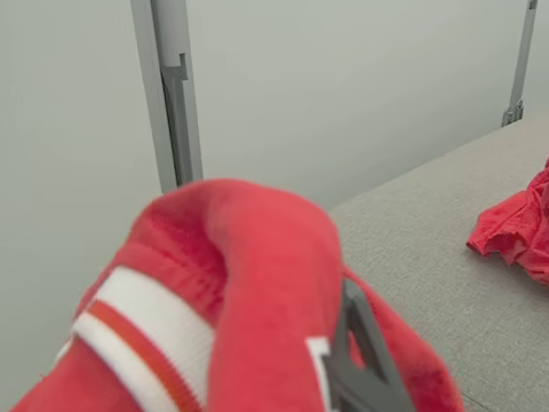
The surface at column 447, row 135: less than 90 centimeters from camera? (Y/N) N
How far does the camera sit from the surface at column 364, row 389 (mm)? 74 millimeters
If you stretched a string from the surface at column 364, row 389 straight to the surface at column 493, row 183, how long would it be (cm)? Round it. 65 centimeters
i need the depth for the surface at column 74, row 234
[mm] 725 millimeters
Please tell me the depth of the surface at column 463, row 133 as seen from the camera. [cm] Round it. 141 centimeters
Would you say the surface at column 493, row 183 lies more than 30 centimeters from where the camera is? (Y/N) Y
